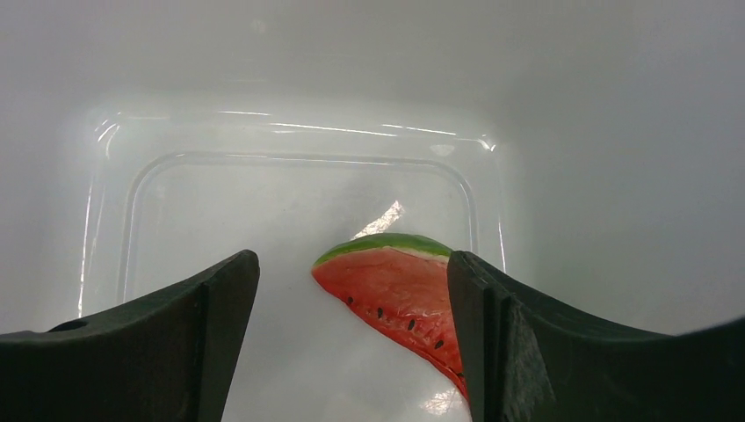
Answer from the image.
Question: Gripper needs to go left or right to reach the watermelon slice near column 381, row 272?
Answer: right

Question: What's the remaining forward stroke to the watermelon slice near column 381, row 272?
Answer: 2.1 centimeters

